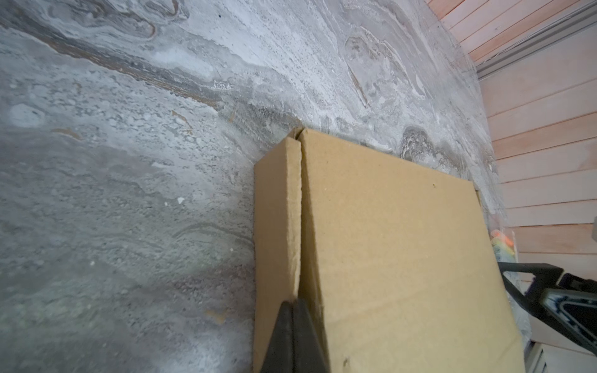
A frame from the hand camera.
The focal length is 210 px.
Q1. How far does the camera sit from the lid at (387, 242)? Tell me briefly.
A1. Roughly 13.3 cm from the viewpoint.

Q2. Distance of the spot at pixel (348, 272) from the lens? Tell me briefly.
A2. Estimated at 10.8 cm.

Q3. Is the spot at pixel (71, 168) out past 17 cm from the camera? (yes/no)
A3. No.

Q4. Which sits further from the lens, the spot at pixel (54, 85) or the spot at pixel (516, 114)? Answer in a sentence.
A4. That's the spot at pixel (516, 114).

Q5. Distance of the spot at pixel (287, 325) from the lens? Tell me briefly.
A5. Estimated at 7.7 cm.

